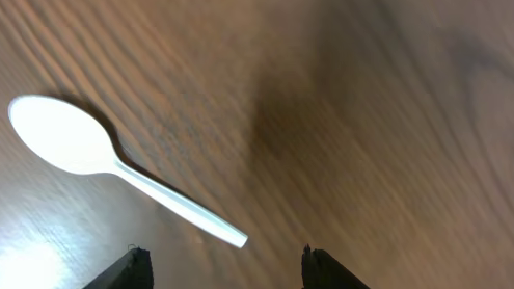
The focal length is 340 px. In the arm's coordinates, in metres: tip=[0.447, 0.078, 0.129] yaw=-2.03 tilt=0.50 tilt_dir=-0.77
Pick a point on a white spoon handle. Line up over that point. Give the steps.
White spoon handle: pixel (185, 208)
Spot straight below the gripper: (189, 200)
Error right in the image: about -0.003 m
Error up in the image: about -0.005 m
Image right, in the arm's axes = (cos(yaw), sin(yaw)) = (cos(-2.03), sin(-2.03)) = (-0.443, -0.896)
Image up, in the arm's axes = (-sin(yaw), cos(yaw)) = (0.896, -0.443)
Move = error right * image right + error up * image up = -0.003 * (-0.443, -0.896) + (-0.005) * (0.896, -0.443) = (-0.003, 0.005) m
Target = tip + move = (0.447, 0.078) + (-0.003, 0.005) = (0.444, 0.083) m
Distance to move = sqrt((-0.003)^2 + 0.005^2) = 0.006 m
Already lined up (within 0.02 m)? 0.006 < 0.02, so yes
